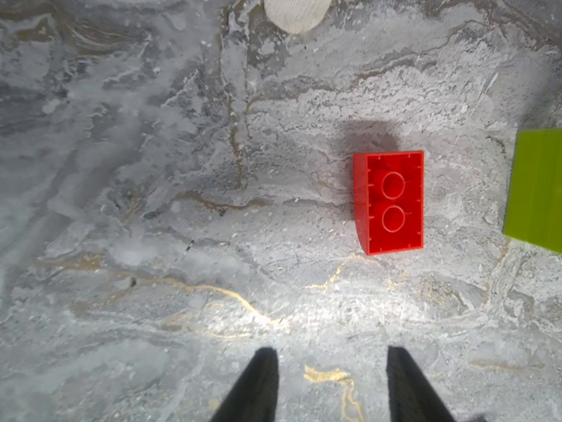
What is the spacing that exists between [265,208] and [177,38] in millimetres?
85

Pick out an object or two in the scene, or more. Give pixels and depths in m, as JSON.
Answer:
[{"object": "red brick", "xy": [390, 202], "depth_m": 0.147}]

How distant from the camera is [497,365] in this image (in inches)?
7.55

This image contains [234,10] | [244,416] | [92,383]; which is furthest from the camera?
[92,383]

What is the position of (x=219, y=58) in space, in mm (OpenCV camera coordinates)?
(-28, -69, 149)

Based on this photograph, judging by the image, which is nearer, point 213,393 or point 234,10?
point 234,10

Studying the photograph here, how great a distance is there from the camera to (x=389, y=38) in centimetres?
15.2

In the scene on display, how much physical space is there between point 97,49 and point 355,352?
19.5 centimetres

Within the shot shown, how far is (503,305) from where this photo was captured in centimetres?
18.4

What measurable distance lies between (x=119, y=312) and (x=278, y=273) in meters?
0.077

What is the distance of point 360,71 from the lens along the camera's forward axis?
0.505 feet

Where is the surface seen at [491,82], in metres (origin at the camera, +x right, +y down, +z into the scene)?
(0.127, -0.073, 0.159)

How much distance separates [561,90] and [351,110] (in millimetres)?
145

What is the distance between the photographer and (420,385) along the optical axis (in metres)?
0.072

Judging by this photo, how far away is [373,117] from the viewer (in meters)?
0.159

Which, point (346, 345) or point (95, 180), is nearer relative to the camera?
point (95, 180)

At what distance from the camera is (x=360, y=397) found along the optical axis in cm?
18.5

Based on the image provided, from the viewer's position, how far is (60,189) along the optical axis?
0.506 ft
